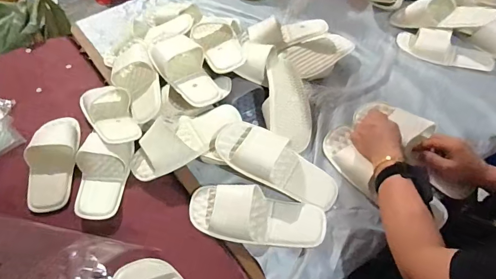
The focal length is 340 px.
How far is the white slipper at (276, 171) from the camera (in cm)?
64.8
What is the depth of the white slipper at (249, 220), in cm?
62.4
